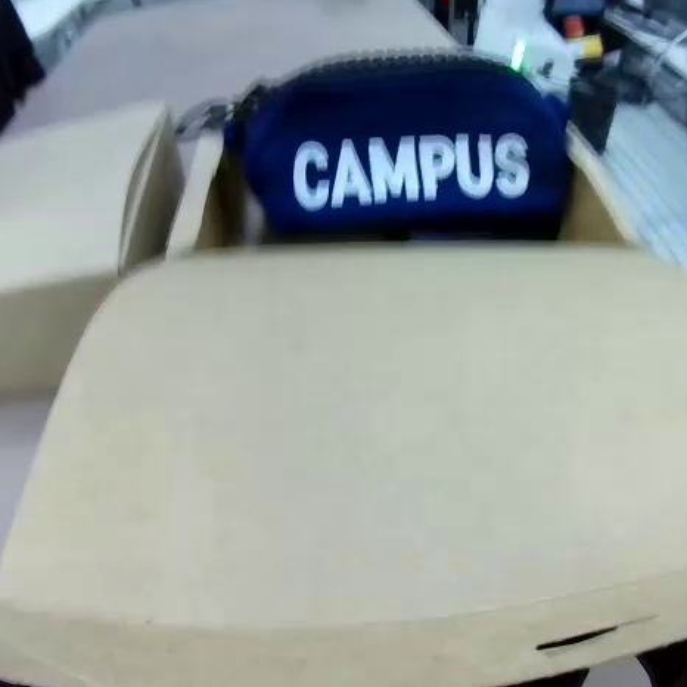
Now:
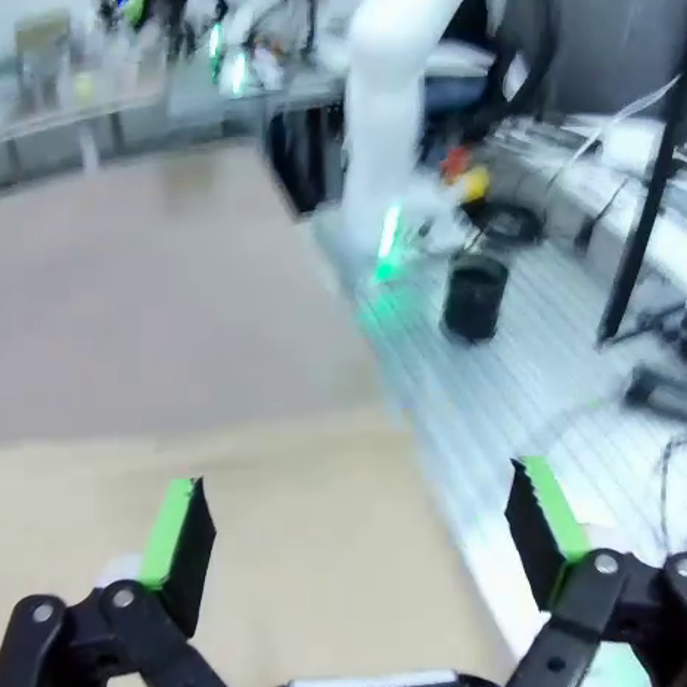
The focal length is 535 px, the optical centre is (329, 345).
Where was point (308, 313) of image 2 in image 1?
hidden
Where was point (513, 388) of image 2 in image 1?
[617, 190]
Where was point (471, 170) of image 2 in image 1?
[588, 35]
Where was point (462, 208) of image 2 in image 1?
[580, 63]
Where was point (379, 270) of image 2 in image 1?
hidden
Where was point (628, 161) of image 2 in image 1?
out of view
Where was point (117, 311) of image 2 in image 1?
[292, 63]
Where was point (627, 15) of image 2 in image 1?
out of view
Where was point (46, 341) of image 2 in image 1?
[228, 77]
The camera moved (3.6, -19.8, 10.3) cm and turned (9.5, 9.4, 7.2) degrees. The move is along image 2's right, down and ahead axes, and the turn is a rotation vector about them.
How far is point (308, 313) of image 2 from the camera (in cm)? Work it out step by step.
Same point in image 1: hidden, so can't triangulate
Depth by eye ≈ 52.5 cm
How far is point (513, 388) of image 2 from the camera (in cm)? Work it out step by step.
Same point in image 1: (617, 190)
Lens distortion: too large to triangulate
Depth by eye ≈ 63.9 cm
